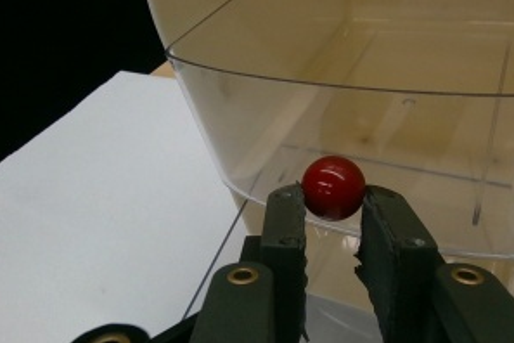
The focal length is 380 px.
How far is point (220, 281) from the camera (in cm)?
6.8
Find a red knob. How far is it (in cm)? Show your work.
Position in the image: (333, 187)
Edges: (333, 156), (333, 220)
Apparent span = 220 - 156 = 64 px
Real span ≈ 1.9 cm
Distance = focal length · real span / apparent span = 380 · 1.9 / 64 = 11.3 cm
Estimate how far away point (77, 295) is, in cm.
26.5
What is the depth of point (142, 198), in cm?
32.3
